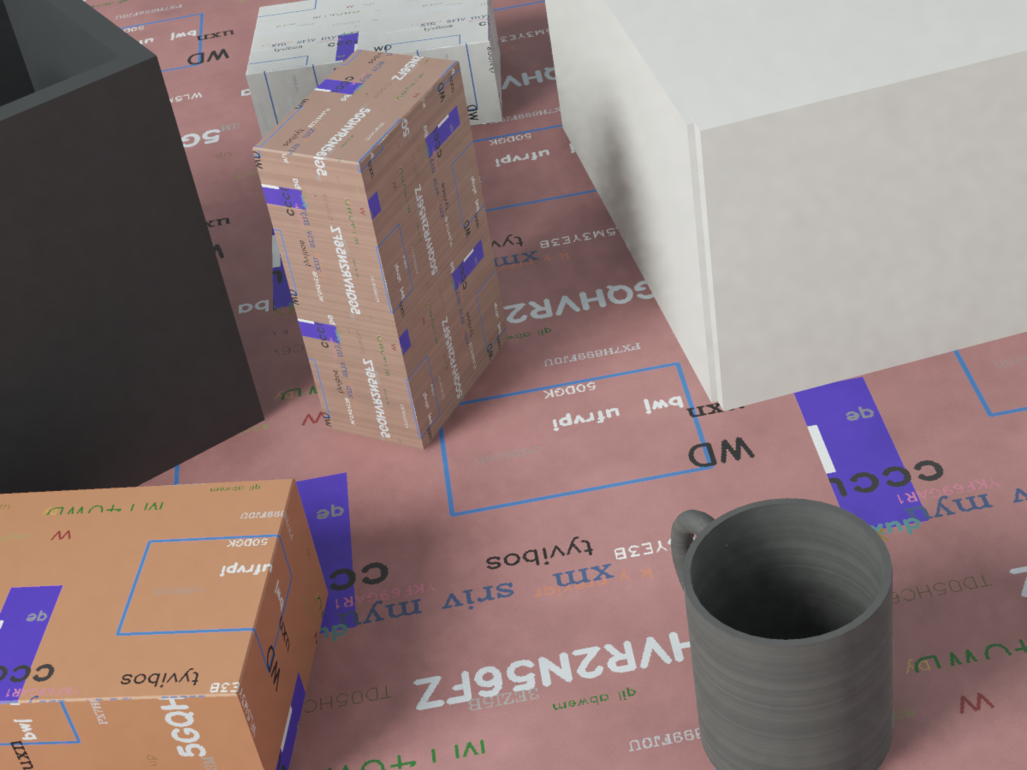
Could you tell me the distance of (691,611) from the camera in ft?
2.176

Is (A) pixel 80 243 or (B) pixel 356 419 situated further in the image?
(B) pixel 356 419

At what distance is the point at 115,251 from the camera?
0.834 m

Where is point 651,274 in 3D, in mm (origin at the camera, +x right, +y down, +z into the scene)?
(77, -62, 964)

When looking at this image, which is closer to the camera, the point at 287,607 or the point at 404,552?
the point at 287,607

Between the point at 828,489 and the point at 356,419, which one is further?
the point at 356,419

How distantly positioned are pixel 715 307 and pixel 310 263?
0.199m

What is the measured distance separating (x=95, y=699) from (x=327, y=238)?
0.252m

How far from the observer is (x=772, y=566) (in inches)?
28.24

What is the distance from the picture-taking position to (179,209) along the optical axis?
0.844 meters

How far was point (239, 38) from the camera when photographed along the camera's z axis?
1.304m

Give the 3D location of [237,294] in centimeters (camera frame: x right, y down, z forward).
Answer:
(-16.4, -5.4, 103.3)

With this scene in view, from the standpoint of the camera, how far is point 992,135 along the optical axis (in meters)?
0.824

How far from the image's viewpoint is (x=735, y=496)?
836 millimetres

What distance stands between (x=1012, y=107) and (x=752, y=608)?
27.7cm

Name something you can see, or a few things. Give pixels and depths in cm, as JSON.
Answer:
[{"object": "mug", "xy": [788, 596], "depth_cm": 72.8}]

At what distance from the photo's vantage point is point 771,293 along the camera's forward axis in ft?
2.787

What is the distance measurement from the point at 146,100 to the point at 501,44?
472 mm
